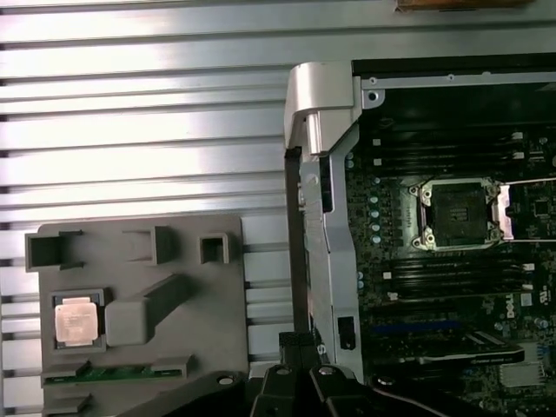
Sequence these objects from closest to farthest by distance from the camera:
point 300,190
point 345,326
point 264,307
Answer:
1. point 345,326
2. point 300,190
3. point 264,307

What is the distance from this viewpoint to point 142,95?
1.251 feet

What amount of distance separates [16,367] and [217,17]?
44.2 centimetres

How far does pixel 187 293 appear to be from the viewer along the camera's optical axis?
369 millimetres

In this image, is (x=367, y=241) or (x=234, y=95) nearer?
(x=367, y=241)

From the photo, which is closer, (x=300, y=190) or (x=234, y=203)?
(x=300, y=190)

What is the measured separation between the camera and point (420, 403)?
9.6 cm

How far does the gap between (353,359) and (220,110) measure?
0.29 m

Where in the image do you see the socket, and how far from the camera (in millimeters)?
[460,213], 361 millimeters

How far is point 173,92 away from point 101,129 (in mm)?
90

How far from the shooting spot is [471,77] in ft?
0.70

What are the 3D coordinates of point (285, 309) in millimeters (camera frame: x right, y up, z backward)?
(10, -107, -377)

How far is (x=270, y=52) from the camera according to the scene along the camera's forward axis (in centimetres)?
38.5

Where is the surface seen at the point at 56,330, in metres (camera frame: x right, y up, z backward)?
(-0.225, -0.122, -0.350)

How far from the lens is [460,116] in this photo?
322 mm

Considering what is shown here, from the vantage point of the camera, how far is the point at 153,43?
38.3 cm

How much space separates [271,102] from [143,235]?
7.96 inches

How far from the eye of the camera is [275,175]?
38.1cm
